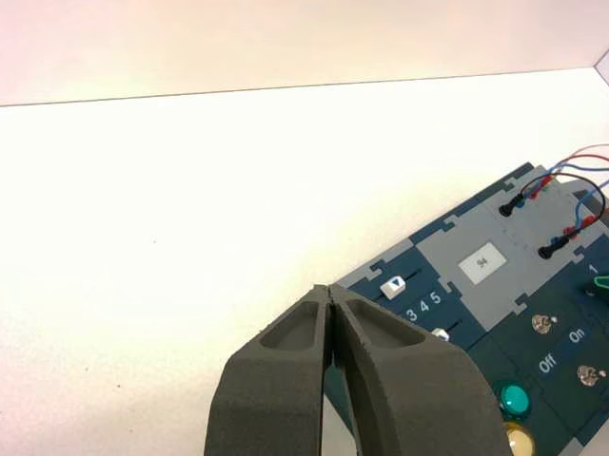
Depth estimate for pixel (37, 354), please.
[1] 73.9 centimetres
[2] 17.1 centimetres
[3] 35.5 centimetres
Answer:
[3]
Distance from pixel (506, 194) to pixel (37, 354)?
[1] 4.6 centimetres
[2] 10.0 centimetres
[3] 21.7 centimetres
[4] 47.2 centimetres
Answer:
[4]
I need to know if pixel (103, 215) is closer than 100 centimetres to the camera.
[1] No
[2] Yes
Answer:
[2]
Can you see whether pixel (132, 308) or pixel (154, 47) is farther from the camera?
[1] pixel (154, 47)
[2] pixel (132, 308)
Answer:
[1]
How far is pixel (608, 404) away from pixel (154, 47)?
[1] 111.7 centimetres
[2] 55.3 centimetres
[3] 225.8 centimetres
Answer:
[2]
